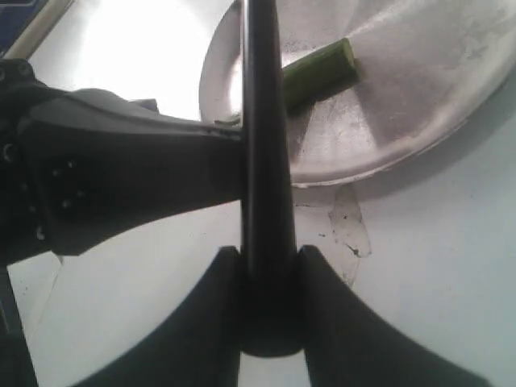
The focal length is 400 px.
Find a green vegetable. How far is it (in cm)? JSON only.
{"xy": [328, 68], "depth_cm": 28.4}
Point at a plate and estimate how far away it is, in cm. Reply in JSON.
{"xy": [434, 58], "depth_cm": 26.7}
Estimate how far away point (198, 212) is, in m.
0.317
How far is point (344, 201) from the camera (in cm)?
25.7
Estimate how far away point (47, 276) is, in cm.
37.6
